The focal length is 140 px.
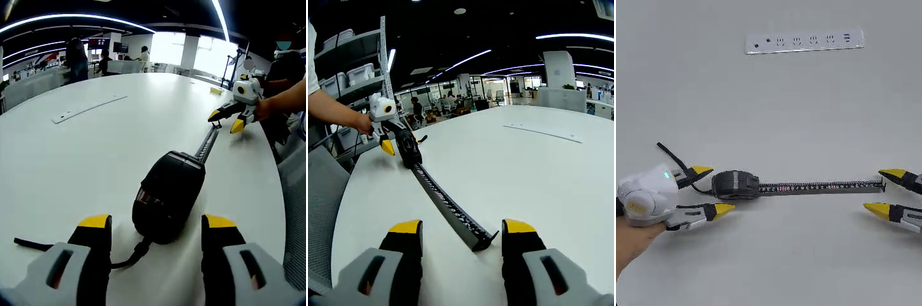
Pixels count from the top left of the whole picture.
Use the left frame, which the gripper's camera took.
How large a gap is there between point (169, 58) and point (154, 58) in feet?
2.335

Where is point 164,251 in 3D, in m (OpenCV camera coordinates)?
(0.010, 0.106, 0.115)

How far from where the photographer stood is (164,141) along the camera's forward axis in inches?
10.69

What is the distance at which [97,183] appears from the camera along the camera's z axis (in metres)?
0.175

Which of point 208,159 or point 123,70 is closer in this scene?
point 208,159

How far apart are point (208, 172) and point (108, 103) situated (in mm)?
386

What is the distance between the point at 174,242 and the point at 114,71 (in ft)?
6.199

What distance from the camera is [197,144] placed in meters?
0.280

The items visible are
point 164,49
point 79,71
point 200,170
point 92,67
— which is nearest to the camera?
point 200,170

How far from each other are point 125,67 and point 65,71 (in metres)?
1.882

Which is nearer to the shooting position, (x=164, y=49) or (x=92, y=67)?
(x=92, y=67)

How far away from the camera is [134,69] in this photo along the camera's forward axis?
5.522ft

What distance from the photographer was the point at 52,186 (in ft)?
0.509

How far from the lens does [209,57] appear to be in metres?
3.927

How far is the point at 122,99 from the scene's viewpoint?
459 millimetres

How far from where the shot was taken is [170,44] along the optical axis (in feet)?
14.344

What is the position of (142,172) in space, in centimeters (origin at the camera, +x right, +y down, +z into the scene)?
(-1.6, 2.9, 20.2)
